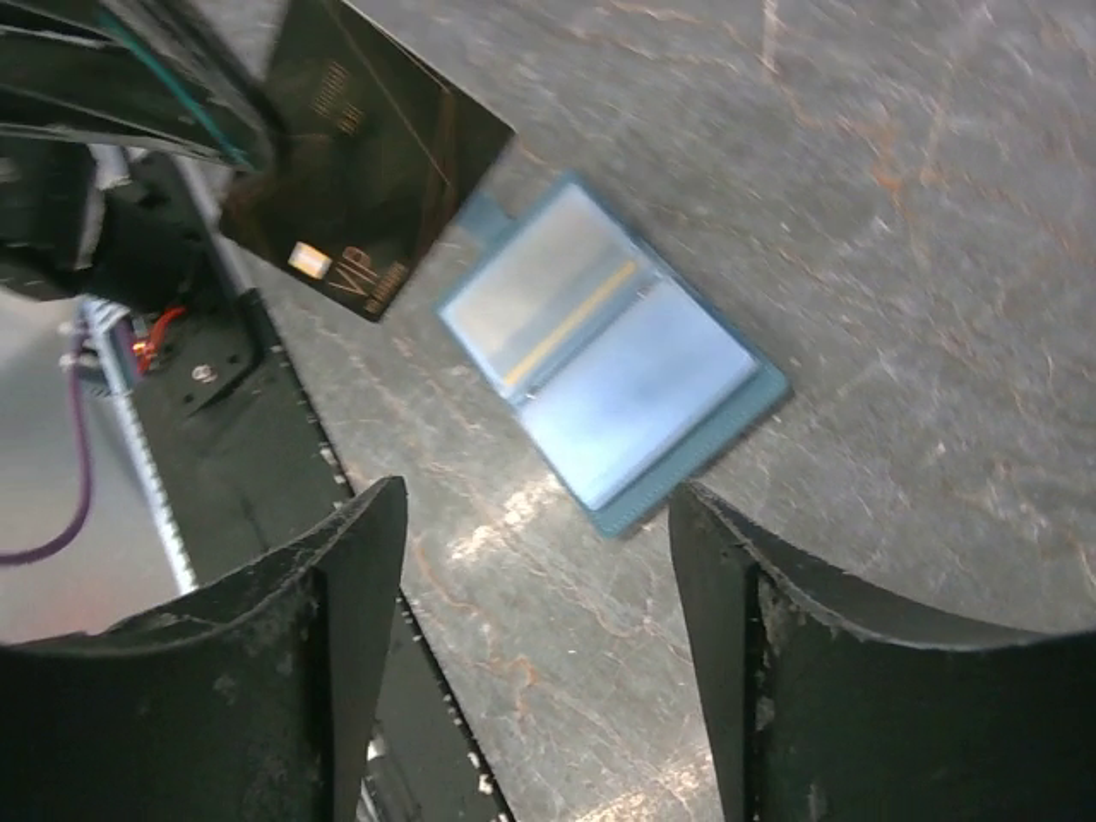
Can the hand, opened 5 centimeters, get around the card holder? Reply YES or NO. NO
